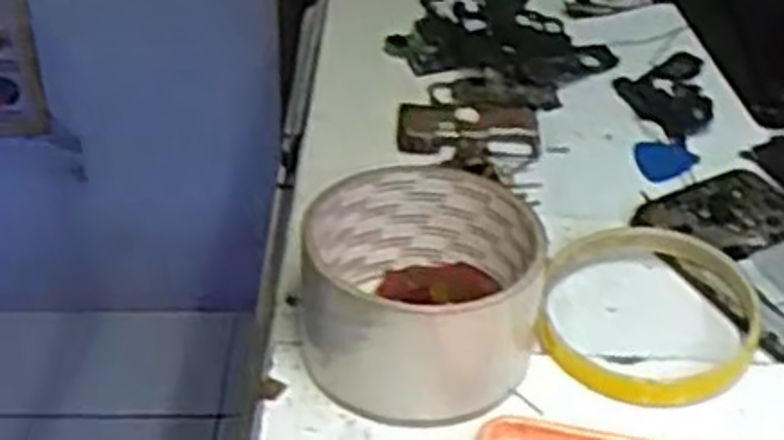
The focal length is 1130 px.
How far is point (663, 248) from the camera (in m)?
0.419
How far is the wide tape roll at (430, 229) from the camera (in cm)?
39.4
